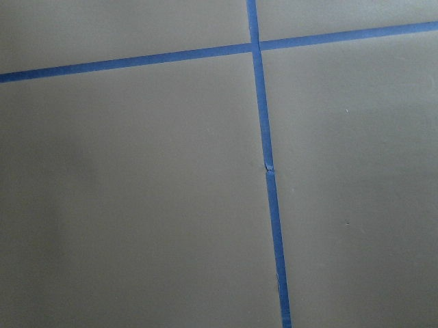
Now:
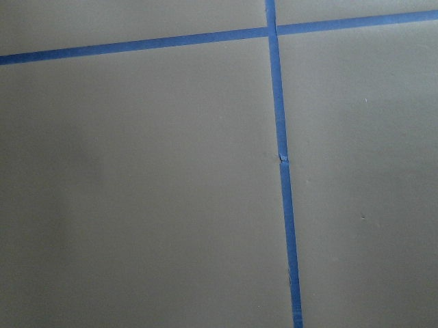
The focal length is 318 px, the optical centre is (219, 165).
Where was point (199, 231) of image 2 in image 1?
[189, 239]
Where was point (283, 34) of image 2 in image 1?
[266, 49]
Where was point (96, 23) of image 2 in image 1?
[88, 42]
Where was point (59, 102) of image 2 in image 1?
[54, 118]
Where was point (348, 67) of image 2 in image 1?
[329, 80]
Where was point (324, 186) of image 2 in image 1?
[308, 193]
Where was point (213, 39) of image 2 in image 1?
[200, 55]
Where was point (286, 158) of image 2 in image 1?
[272, 167]
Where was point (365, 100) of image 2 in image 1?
[346, 110]
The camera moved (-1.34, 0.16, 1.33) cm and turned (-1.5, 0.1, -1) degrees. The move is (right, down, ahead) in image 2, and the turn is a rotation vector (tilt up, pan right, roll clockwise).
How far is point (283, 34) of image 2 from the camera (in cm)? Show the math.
In image 1: (266, 49)
Lens distortion: small
Without the rotation = (266, 49) rotated by (1.5, -0.1, 1) degrees = (268, 40)
Disparity in x = 268 − 283 = -15 px
Pixels from centre = 268 − 219 = 49 px
Depth = (focal length × move right − pixels from centre × move ahead) ÷ disparity = (318 × (-1.34) − 49 × 1.33) ÷ (-15) = (-426.12 − 65.17) ÷ (-15) = -491.29 ÷ (-15) = 32.8 cm
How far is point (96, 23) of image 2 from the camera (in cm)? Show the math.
In image 1: (88, 42)
Lens distortion: small
Without the rotation = (88, 42) rotated by (1.5, -0.1, 1) degrees = (88, 30)
Disparity in x = 88 − 96 = -8 px, too small to triangulate
Depth ≈ 33.6 cm
